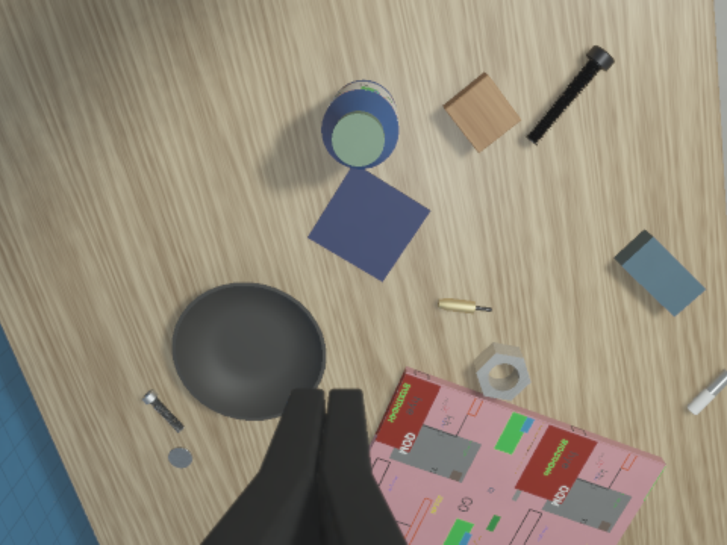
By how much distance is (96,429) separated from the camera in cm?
60.7

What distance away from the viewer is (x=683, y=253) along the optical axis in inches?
21.23

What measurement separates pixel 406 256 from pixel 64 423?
32.1 cm

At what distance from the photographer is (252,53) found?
499 millimetres

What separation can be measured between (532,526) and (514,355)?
171 millimetres

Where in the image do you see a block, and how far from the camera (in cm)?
(482,112), 48.5 cm

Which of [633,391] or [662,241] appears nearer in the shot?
[662,241]

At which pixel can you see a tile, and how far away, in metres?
(368,223), 0.536 metres

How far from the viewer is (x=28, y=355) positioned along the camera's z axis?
0.585 m

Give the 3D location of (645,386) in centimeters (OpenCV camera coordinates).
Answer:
(23.3, 9.4, 58.0)

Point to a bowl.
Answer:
[247, 350]

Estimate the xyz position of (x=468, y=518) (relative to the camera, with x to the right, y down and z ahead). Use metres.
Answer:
(0.092, 0.214, 0.616)

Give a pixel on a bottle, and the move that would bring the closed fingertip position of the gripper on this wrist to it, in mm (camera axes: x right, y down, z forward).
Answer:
(361, 124), offset (5, -115, 273)

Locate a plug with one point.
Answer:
(461, 306)

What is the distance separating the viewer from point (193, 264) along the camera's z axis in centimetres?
55.4

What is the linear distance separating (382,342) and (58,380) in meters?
0.267

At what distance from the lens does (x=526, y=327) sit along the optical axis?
56.4 centimetres

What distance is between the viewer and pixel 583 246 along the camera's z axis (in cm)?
53.9

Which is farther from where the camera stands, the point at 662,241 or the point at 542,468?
the point at 542,468

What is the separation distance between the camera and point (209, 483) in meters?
0.623

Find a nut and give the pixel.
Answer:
(506, 383)

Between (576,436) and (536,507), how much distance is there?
3.01 inches
